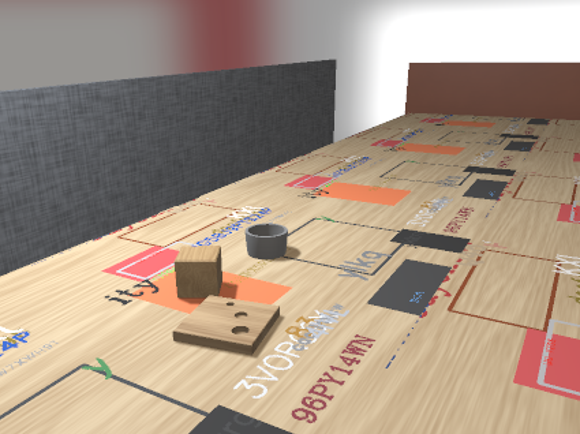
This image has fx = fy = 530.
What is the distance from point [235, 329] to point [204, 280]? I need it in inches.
2.9 inches

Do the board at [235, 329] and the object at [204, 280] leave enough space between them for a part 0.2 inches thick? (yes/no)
yes

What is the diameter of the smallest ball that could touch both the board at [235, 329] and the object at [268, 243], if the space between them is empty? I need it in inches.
4.2 inches

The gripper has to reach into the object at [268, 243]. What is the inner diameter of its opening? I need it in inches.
1.5 inches

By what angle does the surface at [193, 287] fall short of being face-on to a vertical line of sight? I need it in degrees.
90 degrees

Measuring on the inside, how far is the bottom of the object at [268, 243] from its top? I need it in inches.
0.8 inches

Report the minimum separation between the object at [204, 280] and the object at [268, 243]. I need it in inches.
2.4 inches

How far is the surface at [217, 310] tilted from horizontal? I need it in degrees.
0 degrees

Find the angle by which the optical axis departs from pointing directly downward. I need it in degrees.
72 degrees

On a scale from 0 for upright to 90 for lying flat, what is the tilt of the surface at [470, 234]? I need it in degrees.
90 degrees

